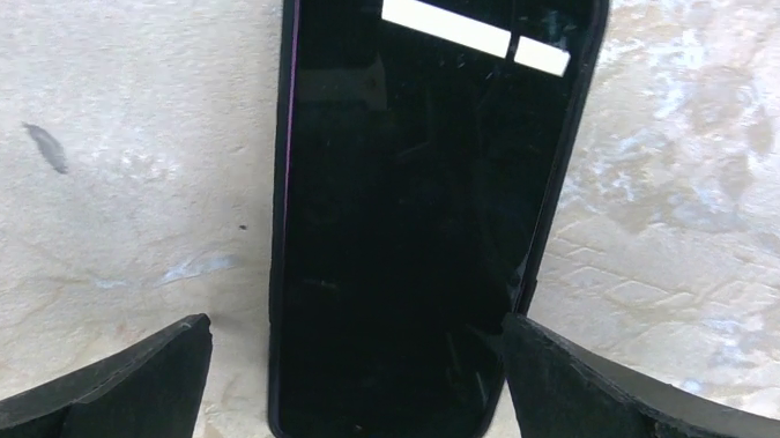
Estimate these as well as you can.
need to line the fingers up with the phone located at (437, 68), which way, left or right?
Right.

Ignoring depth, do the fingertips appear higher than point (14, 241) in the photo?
No.

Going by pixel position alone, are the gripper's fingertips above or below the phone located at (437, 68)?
Below.

